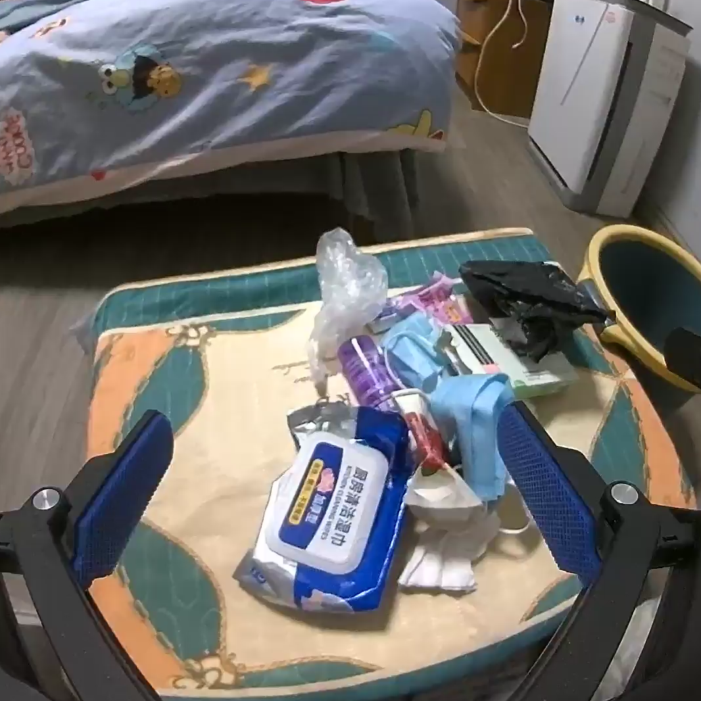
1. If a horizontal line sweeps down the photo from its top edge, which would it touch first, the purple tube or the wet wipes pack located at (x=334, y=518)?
the purple tube
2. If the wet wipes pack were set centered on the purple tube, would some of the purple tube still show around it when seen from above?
no
